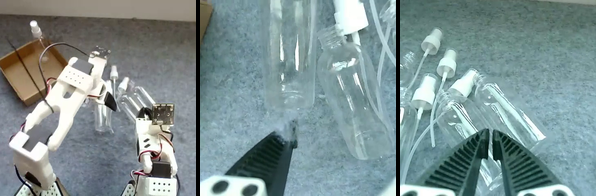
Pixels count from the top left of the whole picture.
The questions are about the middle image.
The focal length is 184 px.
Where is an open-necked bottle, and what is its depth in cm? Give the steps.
Position in the image: (354, 98)
Edges: (327, 101), (378, 83)
Size in the image = √((378 − 327)² + (101 − 83)²) = 54 px
True size ≈ 4.9 cm
Distance from the camera = focal length × true size ÷ size in the image = 184 × 4.9 ÷ 54 = 16.7 cm
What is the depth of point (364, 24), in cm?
13.4
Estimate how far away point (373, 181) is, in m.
0.208
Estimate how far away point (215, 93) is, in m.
0.181
